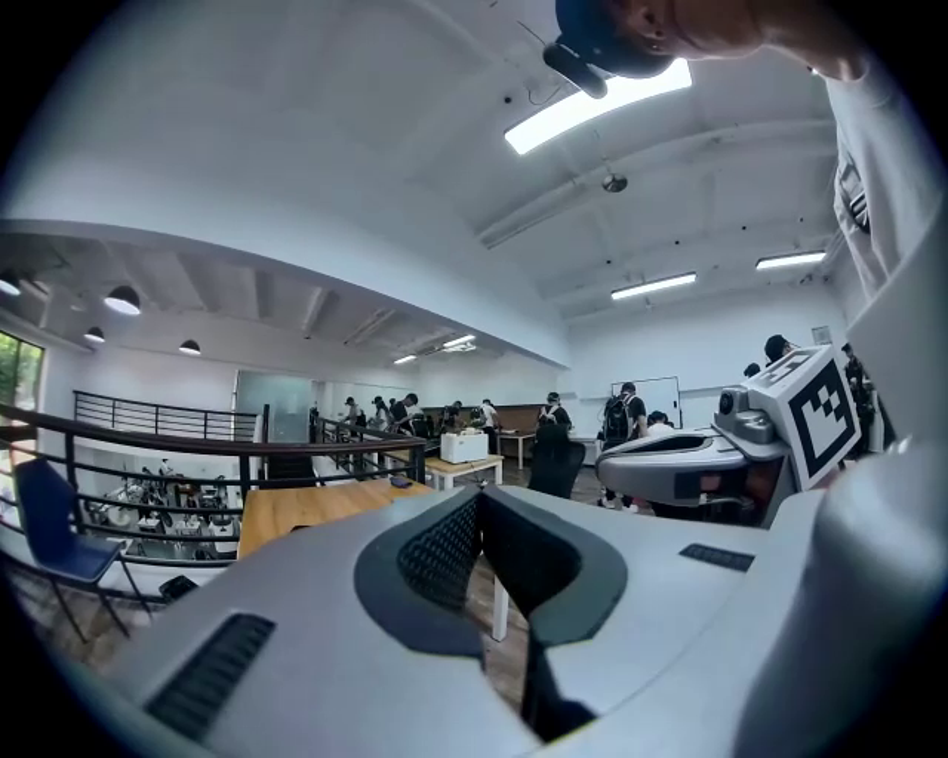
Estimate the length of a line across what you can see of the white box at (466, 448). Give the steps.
Physical size ~ 47.5 cm
Edges: (440, 448), (488, 448)
Size in pixels = 488 - 440 = 48 px
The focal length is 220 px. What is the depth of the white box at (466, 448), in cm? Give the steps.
Depth = focal length * physical size / size in pixels = 220 * 47.5 / 48 = 217.7 cm
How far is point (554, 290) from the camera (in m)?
3.723
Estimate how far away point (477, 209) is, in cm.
235.7
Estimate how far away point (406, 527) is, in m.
0.066
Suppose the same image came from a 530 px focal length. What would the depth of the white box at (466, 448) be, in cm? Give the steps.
Depth = focal length * physical size / size in pixels = 530 * 47.5 / 48 = 524.5 cm
